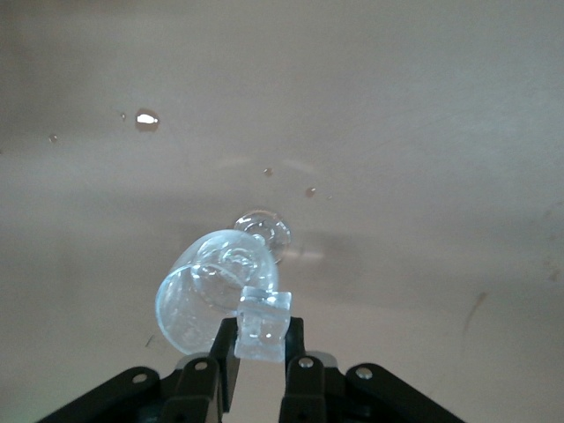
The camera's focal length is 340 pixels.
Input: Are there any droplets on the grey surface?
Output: Yes, a few small droplets are scattered on it.
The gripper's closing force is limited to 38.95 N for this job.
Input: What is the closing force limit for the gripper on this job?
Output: The closing force limit is 38.95 N.
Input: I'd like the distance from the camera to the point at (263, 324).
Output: About 14.4 cm from the camera.
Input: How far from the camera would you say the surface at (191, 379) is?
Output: The camera is 10.9 cm from the surface at (191, 379).
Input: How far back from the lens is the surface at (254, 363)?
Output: Approximately 43.0 cm.
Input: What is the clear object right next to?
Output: It is right next to the tips of the black gripper fingers.
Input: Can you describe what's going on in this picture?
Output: A black two-fingered gripper reaches in from the bottom of the view, with a clear, rounded, glass-like object at its fingertips. Behind it is a plain greyish surface with a few droplets and faint marks on it.
